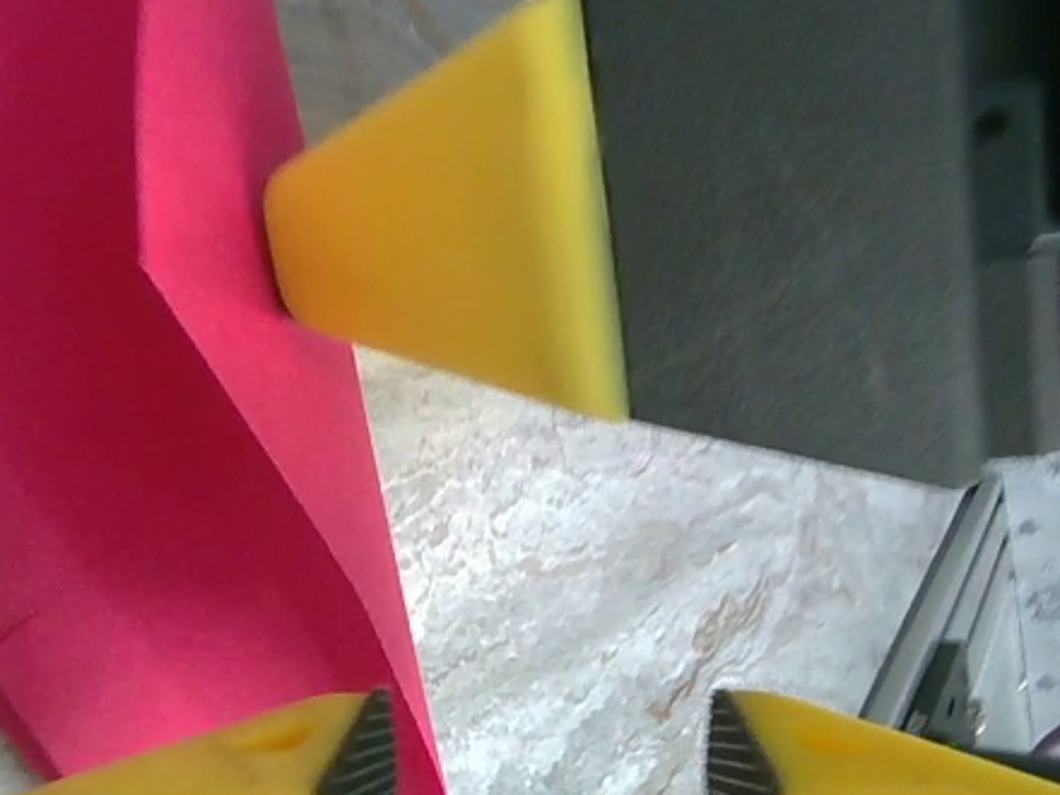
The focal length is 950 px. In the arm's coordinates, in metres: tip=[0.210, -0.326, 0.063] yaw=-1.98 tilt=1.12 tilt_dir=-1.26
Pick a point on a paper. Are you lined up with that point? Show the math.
Paper: pixel (25, 112)
Going straight down, the gripper lands at: (247, 708)
Offset right in the picture ~ -0.035 m
Offset up in the picture ~ 0.064 m
Picture right, in the arm's axes = (cos(yaw), sin(yaw)) = (cos(-1.98), sin(-1.98)) = (-0.398, -0.917)
Picture up, in the arm's axes = (-sin(yaw), cos(yaw)) = (0.917, -0.398)
Move = offset right * picture right + offset up * picture up = -0.035 * (-0.398, -0.917) + 0.064 * (0.917, -0.398) = (0.073, 0.007) m
Target = tip + move = (0.210, -0.326) + (0.073, 0.007) = (0.283, -0.319) m
Length of the move = sqrt(0.073**2 + 0.007**2) = 0.073 m
Lined up (within 0.02 m)? 0.073 >= 0.02, so no
